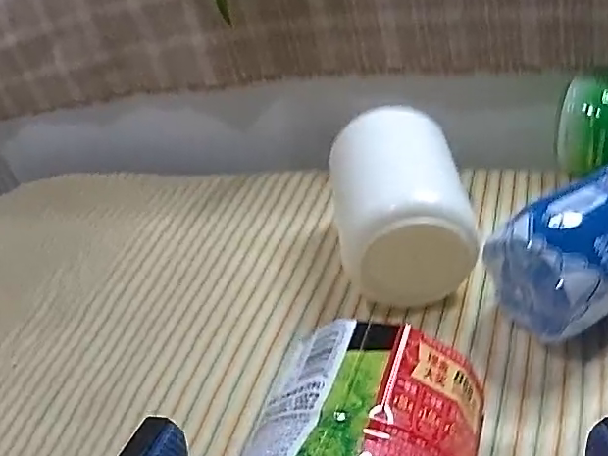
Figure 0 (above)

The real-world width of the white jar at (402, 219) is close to three inches.
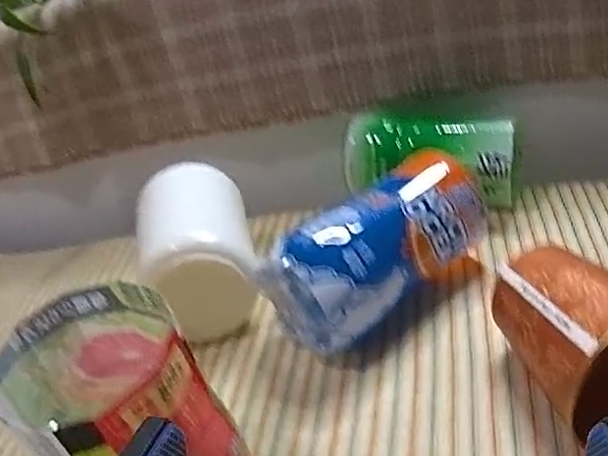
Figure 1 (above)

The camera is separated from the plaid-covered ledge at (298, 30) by fifteen inches.
